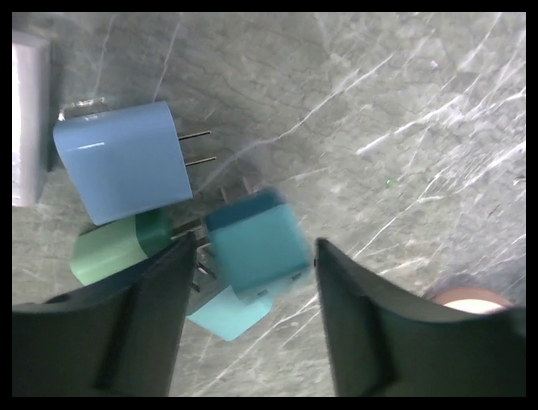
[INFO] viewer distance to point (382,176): 217 millimeters
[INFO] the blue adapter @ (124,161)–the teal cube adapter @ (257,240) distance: 61 millimeters
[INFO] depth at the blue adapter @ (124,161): 119 millimeters
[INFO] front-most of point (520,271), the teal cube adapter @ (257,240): The teal cube adapter @ (257,240)
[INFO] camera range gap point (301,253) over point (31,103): 38 millimeters
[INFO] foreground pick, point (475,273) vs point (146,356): Point (146,356)
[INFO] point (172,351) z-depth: 116 millimeters
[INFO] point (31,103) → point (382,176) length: 195 millimeters
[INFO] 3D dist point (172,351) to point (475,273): 365 millimeters
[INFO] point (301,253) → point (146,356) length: 72 millimeters
